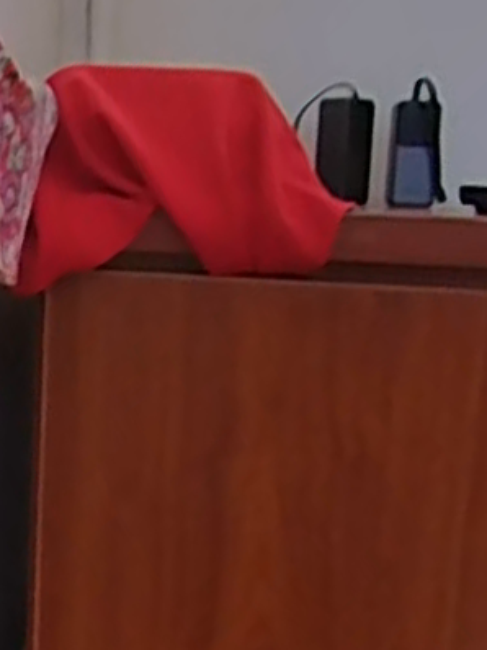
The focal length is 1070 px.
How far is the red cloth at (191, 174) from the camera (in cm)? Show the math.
Endpoints: (32, 204), (349, 204)
Real span ≈ 23.4 cm
Span in the image = 349 − 32 = 317 px
Depth = focal length × real span ÷ span in the image = 1070 × 23.4 ÷ 317 = 79.0 cm
